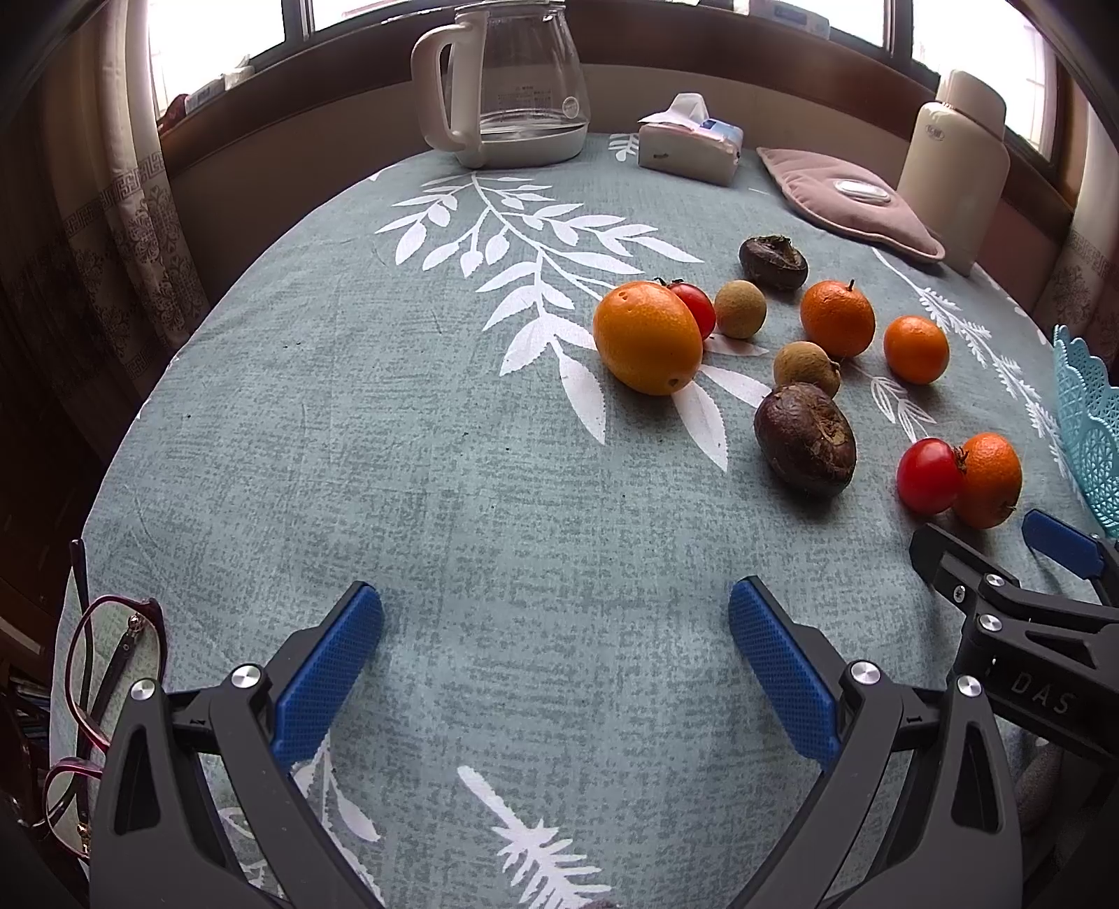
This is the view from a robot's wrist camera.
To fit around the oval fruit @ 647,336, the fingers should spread 43 mm.
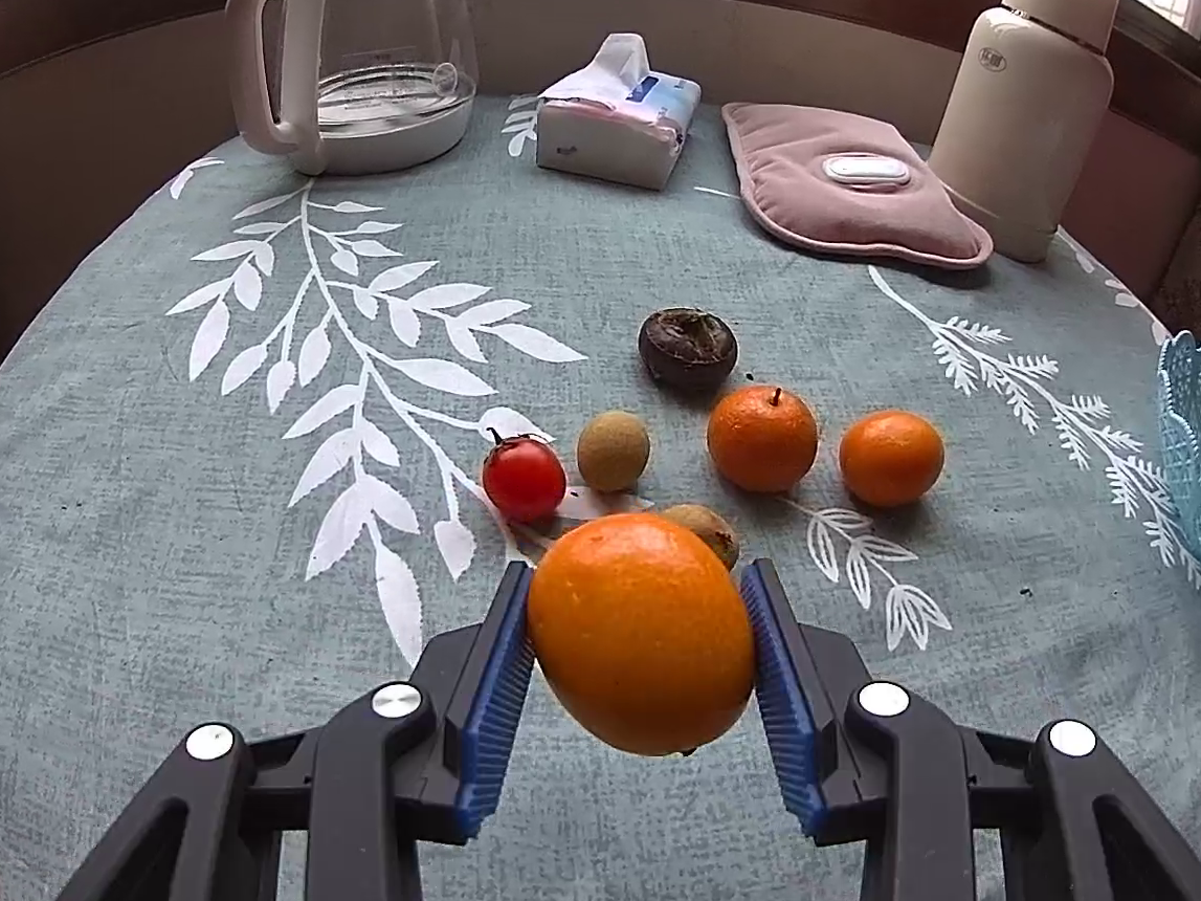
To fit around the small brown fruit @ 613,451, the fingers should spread 26 mm.
